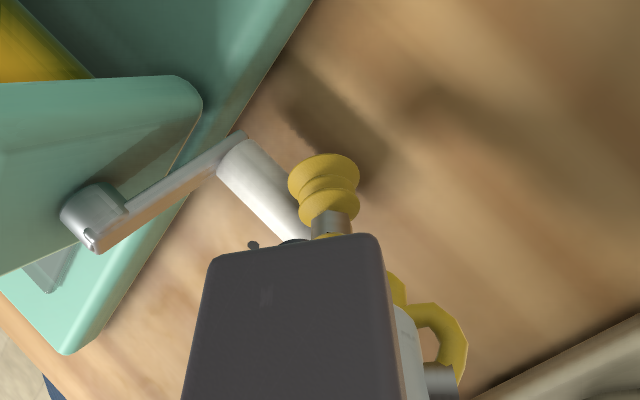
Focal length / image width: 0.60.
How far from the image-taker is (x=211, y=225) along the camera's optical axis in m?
0.208

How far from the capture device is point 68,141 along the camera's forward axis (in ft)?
0.328

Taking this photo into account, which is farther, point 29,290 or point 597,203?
point 29,290

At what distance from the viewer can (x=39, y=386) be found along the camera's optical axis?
86.32 inches

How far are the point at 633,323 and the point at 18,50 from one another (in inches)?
8.76

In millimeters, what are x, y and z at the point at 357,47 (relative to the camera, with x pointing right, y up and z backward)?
(14, 59, -150)

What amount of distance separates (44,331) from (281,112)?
21.8cm

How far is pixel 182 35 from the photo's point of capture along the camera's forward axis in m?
0.144

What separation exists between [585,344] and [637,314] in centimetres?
2.0

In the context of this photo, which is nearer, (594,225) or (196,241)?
(594,225)

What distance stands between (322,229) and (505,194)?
0.251 ft

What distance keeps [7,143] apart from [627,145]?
0.174 m

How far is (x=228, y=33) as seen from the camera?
0.137m

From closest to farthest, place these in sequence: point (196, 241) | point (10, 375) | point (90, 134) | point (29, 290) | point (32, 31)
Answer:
point (90, 134) → point (32, 31) → point (196, 241) → point (29, 290) → point (10, 375)

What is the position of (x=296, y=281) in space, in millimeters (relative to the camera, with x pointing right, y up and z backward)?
(-4, -13, -63)

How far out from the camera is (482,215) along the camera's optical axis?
15.2 cm

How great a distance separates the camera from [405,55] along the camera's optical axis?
14.5 cm

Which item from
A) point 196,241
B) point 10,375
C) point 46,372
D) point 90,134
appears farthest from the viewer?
point 10,375

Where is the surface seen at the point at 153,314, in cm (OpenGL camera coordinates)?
(-10.7, -7.4, -25.2)

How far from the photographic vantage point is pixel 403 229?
0.547 ft

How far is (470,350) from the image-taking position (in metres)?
0.172

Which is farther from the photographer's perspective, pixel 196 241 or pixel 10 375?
pixel 10 375
